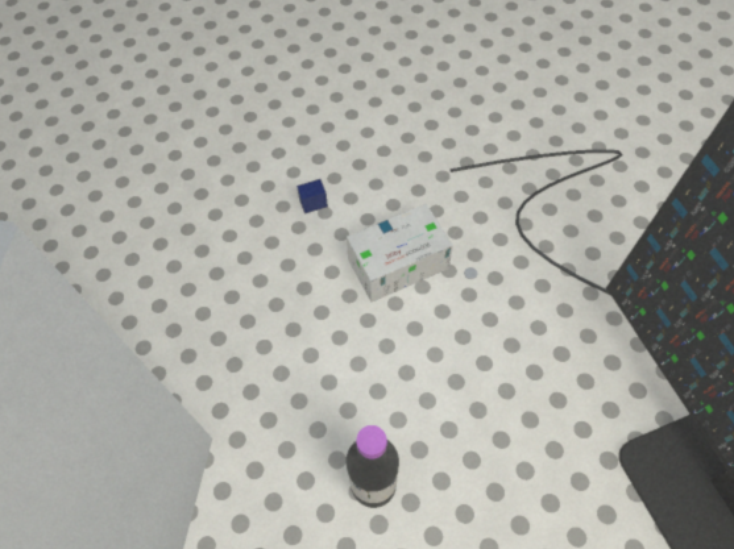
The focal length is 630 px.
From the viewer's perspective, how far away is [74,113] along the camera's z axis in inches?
45.22

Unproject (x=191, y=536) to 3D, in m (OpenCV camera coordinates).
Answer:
(-0.226, 0.338, 0.789)

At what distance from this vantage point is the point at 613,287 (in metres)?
0.854

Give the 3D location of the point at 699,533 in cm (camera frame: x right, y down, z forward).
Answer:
(41.0, 32.1, 77.4)

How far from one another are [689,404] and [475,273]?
341 millimetres

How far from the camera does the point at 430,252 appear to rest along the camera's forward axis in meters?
0.912

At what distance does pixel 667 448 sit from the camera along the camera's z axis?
82.7 cm

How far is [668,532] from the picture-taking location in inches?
30.52

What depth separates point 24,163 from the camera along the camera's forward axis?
1.095m

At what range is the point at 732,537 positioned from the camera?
2.531 feet

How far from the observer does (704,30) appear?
1213 millimetres

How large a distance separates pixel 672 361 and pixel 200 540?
0.632 meters
